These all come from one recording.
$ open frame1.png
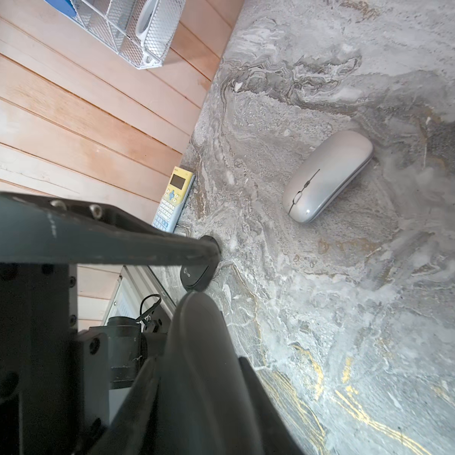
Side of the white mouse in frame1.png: right.
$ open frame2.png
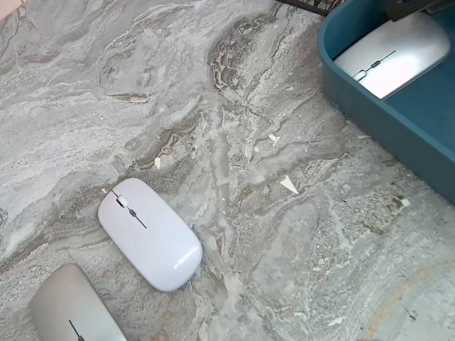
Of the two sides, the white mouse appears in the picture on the left.
